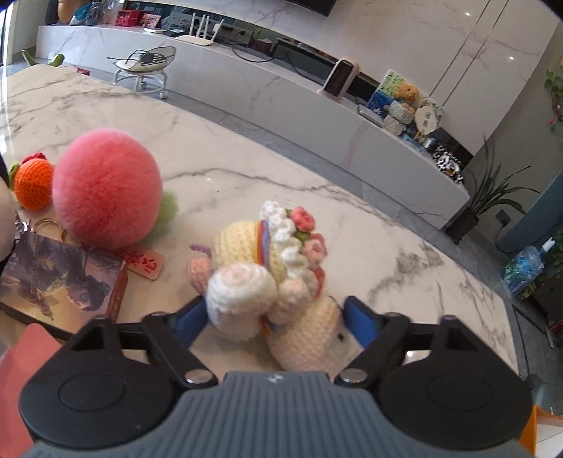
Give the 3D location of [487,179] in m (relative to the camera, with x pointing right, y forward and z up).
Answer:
(1.263, 1.183, 0.348)

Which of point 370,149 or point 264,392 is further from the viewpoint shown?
point 370,149

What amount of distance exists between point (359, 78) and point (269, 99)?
21.93 inches

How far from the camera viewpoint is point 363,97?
4.331 feet

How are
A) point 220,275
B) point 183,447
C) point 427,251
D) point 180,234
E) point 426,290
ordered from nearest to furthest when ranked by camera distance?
point 183,447 < point 220,275 < point 180,234 < point 426,290 < point 427,251

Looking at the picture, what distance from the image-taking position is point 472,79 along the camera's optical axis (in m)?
0.99

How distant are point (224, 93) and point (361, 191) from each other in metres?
0.88

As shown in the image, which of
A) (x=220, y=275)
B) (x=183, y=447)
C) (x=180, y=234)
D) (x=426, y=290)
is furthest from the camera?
(x=426, y=290)

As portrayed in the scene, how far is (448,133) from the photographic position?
4.138 feet

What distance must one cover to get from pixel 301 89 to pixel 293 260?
4.053ft

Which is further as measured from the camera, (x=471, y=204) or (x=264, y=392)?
(x=471, y=204)

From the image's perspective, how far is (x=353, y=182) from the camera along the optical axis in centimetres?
131.4

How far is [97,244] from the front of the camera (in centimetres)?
13.6

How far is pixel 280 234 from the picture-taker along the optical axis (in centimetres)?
12.0

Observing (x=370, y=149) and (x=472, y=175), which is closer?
(x=370, y=149)

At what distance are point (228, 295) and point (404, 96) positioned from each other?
1449 mm

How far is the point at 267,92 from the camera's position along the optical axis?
1.16 metres

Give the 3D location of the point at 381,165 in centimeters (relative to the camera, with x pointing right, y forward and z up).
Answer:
(54.8, 127.6, 37.8)

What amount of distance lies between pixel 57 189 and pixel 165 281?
0.10 metres

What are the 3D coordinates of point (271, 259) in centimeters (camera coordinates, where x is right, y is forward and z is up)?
(-0.3, 11.9, -1.0)

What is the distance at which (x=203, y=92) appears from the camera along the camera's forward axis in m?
1.22

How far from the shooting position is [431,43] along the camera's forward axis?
94.5cm

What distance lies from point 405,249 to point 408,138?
1.18m
